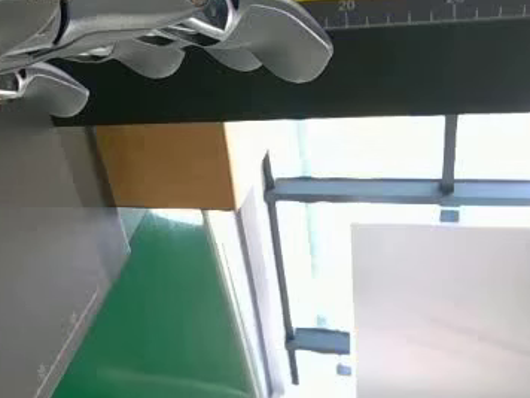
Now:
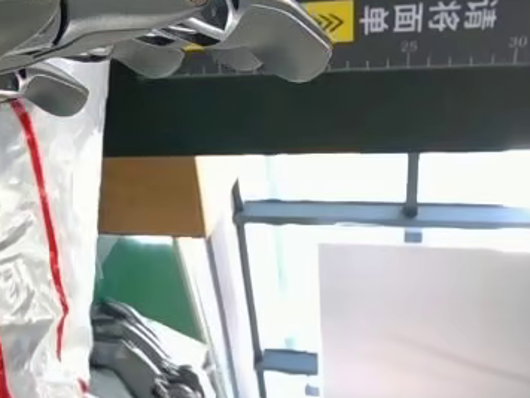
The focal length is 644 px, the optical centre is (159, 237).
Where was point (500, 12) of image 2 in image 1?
out of view
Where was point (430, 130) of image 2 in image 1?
[477, 89]
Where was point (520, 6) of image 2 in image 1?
out of view
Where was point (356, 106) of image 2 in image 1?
[396, 65]
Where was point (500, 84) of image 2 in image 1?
out of view
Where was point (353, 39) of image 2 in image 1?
out of view
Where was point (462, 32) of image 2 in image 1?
out of view
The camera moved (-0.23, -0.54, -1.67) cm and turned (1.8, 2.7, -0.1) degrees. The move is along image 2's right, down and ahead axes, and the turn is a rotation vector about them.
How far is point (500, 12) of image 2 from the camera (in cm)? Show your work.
Same point in image 1: out of view, so can't triangulate
Estimated depth ≈ 29.9 cm
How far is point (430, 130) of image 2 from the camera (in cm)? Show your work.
Same point in image 1: (477, 89)
Lens distortion: small
Without the rotation = (477, 89) rotated by (-1.8, -2.7, 0.1) degrees = (438, 114)
Parallax in y = 114 − 130 = -16 px
Pixels from centre = 114 − 237 = -123 px
Depth = (focal length × move down − pixels from centre × move ahead) / parallax = (644 × (-0.54) − (-123) × (-1.67)) / (-16) = (-347.76 − 205.41) / (-16) = -553.17 / (-16) = 34.6 cm
